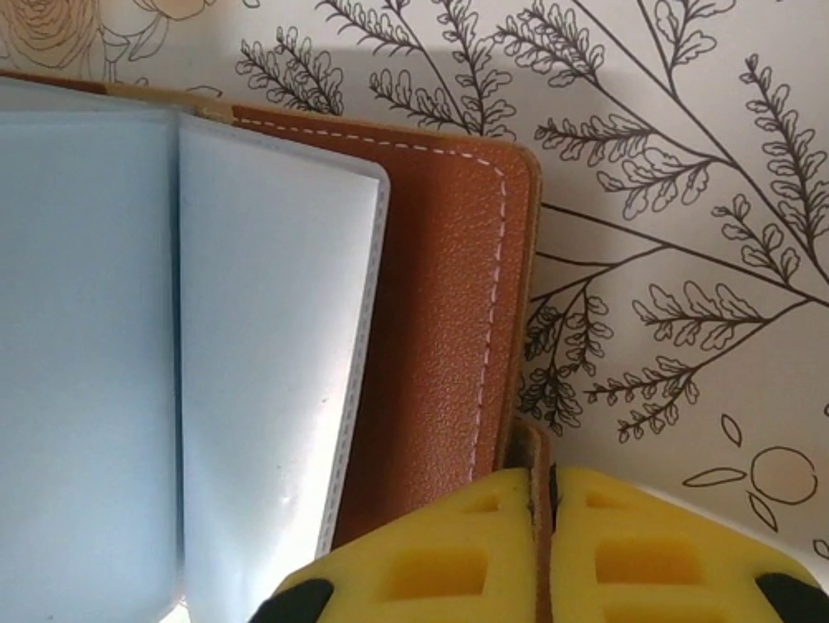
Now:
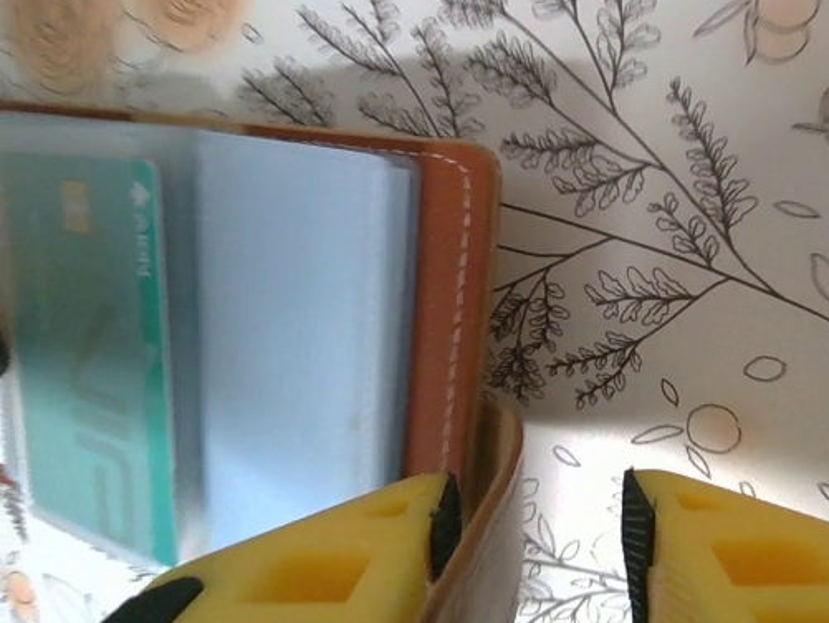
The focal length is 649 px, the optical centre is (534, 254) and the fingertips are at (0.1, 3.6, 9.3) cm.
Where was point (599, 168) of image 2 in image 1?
[654, 162]
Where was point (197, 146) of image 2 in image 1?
[180, 131]
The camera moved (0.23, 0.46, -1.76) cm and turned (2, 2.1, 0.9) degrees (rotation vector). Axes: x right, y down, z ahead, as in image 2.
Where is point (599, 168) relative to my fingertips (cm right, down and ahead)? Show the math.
Match in image 1: (654, 162)
Lens distortion: small
Without the rotation = (654, 162) rotated by (-2, -2.1, -0.9) degrees = (628, 184)
Disparity in x = 628 − 599 = 29 px
Pixels from centre = 628 − 534 = 94 px
Depth = (focal length × move right − pixels from centre × move ahead) ÷ disparity = (649 × 0.23 − 94 × (-1.76)) ÷ 29 = (149.27 − (-165.44)) ÷ 29 = 314.71 ÷ 29 = 10.9 cm
Right of the camera = (x − centre x) × depth ÷ focal length = (599 − 534) × 10.9 ÷ 649 = 1.1 cm
Down from the camera = (y − centre y) × depth ÷ focal length = (168 − 254) × 10.9 ÷ 649 = -1.4 cm
Offset = (right, down, depth) − fingertips = (1.1, -1.4, 10.9) − (0.1, 3.6, 9.3) = (1.0, -5.0, 1.6) cm
Between the fingers? no
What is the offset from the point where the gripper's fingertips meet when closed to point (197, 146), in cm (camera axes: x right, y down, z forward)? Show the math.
Match in image 1: (180, 131)
Lens distortion: small
Without the rotation = (180, 131) rotated by (-2, -2.1, -0.9) degrees = (149, 158)
Disparity in x = 149 − 197 = -48 px
Pixels from centre = 149 − 534 = -385 px
Depth = (focal length × move right − pixels from centre × move ahead) ÷ disparity = (649 × 0.23 − (-385) × (-1.76)) ÷ (-48) = (149.27 − 677.6) ÷ (-48) = -528.33 ÷ (-48) = 11.0 cm
Right of the camera = (x − centre x) × depth ÷ focal length = (197 − 534) × 11.0 ÷ 649 = -5.7 cm
Down from the camera = (y − centre y) × depth ÷ focal length = (146 − 254) × 11.0 ÷ 649 = -1.8 cm
Offset = (right, down, depth) − fingertips = (-5.7, -1.8, 11.0) − (0.1, 3.6, 9.3) = (-5.8, -5.4, 1.7) cm
Between the fingers? no
